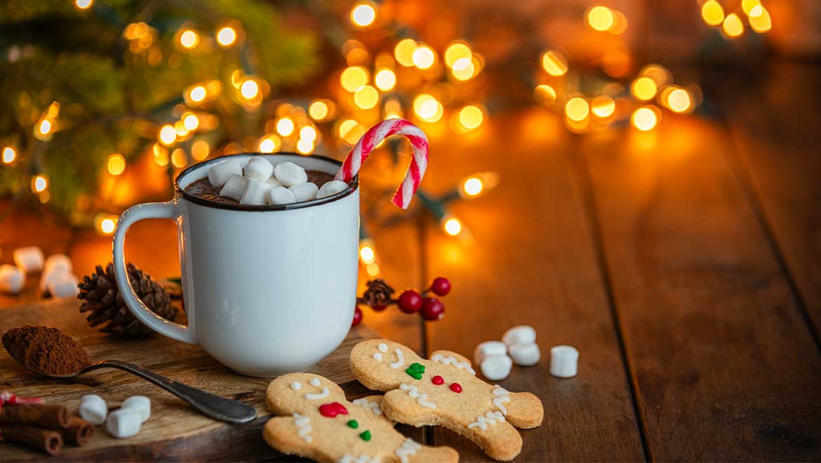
1. How far does the camera sit from the metal spoon at pixel column 178, row 390?
approximately 60.6 centimetres
2. Is the berry sprig at pixel column 404, row 299 farther from the camera than the white enamel mug at pixel column 257, row 273, or is it the other way around?
the berry sprig
3. Determine the distance from the white enamel mug at pixel column 257, row 273 to the mug handle at pixel column 123, row 275.
approximately 7.3 centimetres
4. Does the pine cone at pixel column 115, row 304 sit beyond the 91 centimetres mark from the camera? Reply YES or NO.
NO
